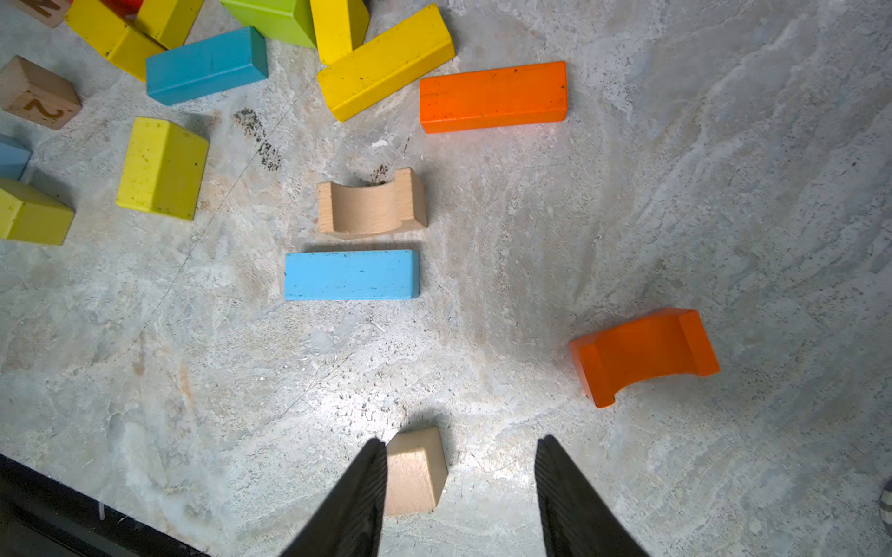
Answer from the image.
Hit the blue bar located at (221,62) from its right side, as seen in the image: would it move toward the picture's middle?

No

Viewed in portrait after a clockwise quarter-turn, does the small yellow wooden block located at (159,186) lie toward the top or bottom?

Top

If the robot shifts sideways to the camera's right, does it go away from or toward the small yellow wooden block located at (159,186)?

Away from

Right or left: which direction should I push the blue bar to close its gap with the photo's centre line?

Right

